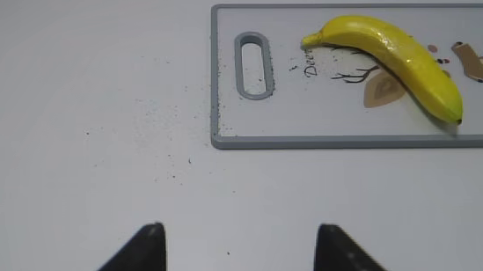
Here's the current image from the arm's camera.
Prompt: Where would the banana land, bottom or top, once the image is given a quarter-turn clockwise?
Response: Bottom

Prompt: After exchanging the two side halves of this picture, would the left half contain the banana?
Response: Yes

